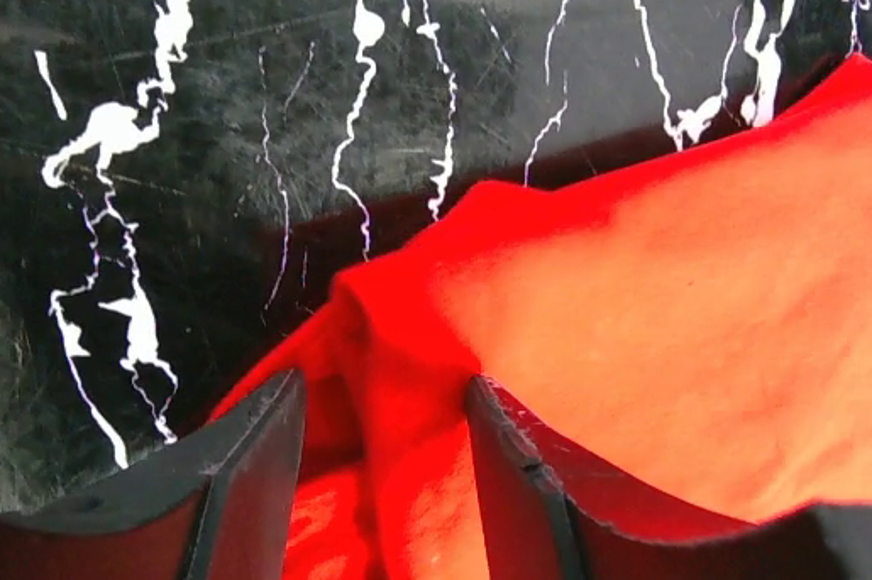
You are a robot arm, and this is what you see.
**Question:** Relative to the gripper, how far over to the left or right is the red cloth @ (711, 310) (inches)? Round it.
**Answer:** right by 4 inches

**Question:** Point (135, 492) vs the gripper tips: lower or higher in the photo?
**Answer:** lower

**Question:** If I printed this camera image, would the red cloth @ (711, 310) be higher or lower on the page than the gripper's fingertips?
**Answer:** higher

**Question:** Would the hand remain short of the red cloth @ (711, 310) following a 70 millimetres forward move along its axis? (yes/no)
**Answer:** no

